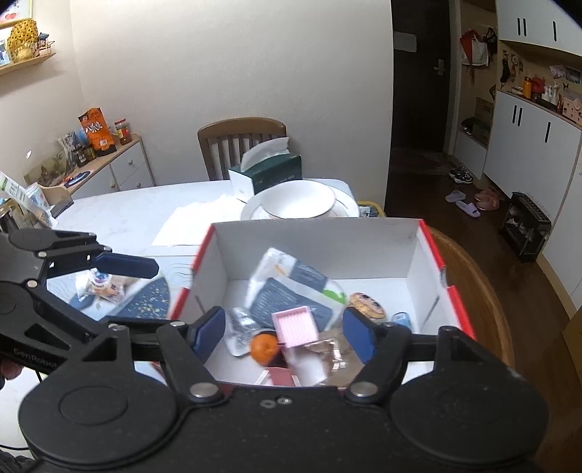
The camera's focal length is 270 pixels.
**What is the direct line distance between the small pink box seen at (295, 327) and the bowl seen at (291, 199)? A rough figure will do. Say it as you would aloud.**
twenty-two centimetres

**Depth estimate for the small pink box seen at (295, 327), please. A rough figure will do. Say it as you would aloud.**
thirty centimetres

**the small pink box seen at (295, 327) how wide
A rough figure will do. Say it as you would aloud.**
four centimetres

